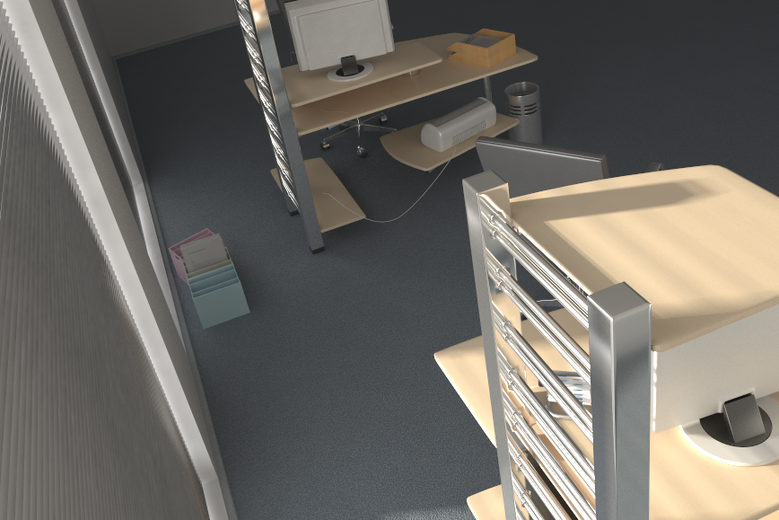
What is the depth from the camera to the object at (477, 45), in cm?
442.5
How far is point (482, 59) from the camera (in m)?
4.424
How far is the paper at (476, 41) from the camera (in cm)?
443.5
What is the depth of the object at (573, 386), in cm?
195.6
